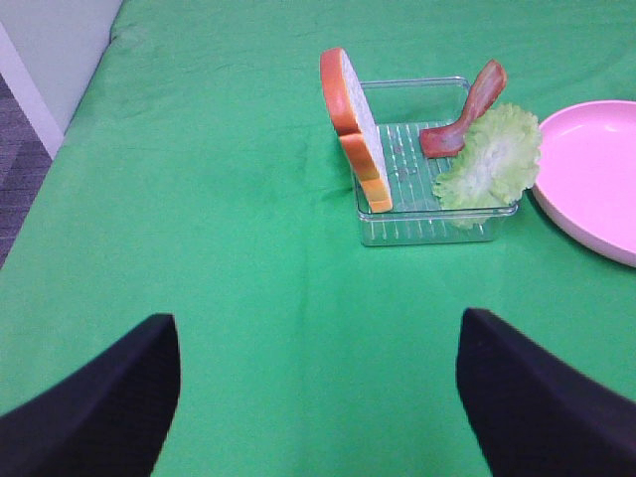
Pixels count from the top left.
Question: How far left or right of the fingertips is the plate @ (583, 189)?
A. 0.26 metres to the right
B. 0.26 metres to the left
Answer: A

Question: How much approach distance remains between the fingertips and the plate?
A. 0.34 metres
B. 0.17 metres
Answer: A

